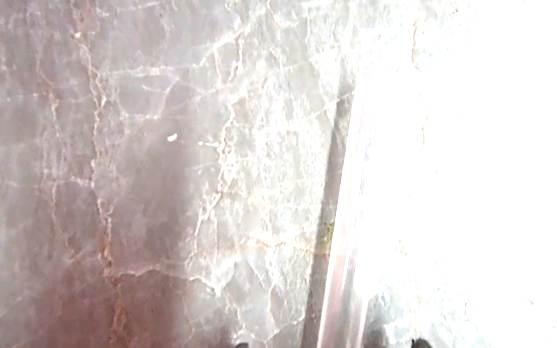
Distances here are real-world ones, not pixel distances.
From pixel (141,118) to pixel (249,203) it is 5.2 centimeters.
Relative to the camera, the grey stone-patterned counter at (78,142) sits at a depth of 13.7 centimeters.
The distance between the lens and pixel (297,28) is 11.9 centimeters.
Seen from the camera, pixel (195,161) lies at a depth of 12.6 centimeters.
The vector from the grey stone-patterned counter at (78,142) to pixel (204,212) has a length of 5.6 centimeters.
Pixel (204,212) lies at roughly 12.4 centimeters from the camera.
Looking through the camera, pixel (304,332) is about 11.3 centimeters away.
